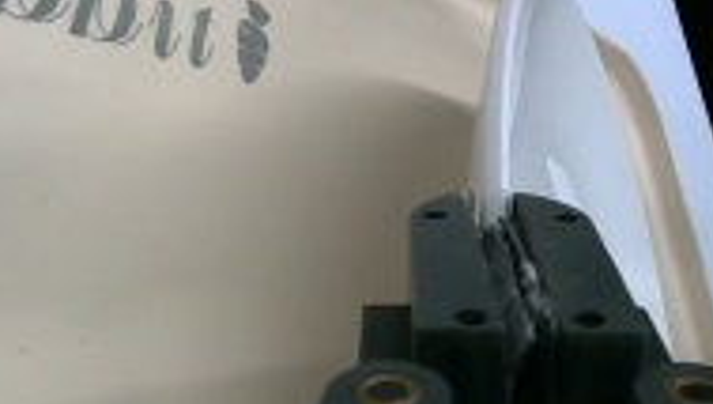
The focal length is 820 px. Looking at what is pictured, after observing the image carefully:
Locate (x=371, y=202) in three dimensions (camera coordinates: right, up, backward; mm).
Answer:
(4, 0, -186)

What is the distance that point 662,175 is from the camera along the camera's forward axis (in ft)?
1.198

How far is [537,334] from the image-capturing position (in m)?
0.087

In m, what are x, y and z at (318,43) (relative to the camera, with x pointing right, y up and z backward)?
(-0.008, 0.035, -0.185)

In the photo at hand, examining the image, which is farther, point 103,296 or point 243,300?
point 243,300

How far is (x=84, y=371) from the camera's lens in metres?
0.118

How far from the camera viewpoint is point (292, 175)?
0.166 meters

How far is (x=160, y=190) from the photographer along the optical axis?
0.138 metres

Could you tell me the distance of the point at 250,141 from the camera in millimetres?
159

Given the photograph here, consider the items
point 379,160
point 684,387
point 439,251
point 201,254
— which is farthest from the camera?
point 379,160

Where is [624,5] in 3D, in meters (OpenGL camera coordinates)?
(0.141, 0.103, -0.420)

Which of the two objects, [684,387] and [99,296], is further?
[99,296]

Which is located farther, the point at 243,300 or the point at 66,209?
the point at 243,300

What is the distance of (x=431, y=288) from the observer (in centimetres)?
9.1

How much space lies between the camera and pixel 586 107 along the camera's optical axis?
22.6 cm

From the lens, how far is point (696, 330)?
0.338 meters

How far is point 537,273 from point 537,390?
17 mm

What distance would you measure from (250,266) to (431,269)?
6.0cm

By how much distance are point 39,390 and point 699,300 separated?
11.89 inches

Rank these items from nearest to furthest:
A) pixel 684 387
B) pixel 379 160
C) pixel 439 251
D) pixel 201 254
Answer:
1. pixel 684 387
2. pixel 439 251
3. pixel 201 254
4. pixel 379 160

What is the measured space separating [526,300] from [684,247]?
28.8 cm

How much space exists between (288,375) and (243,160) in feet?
0.133
